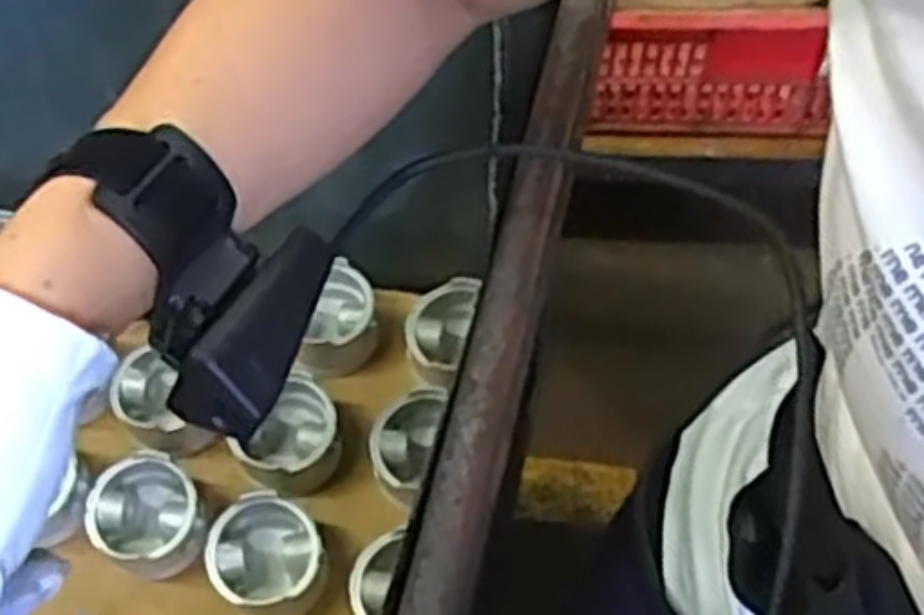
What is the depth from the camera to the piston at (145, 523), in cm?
82.1
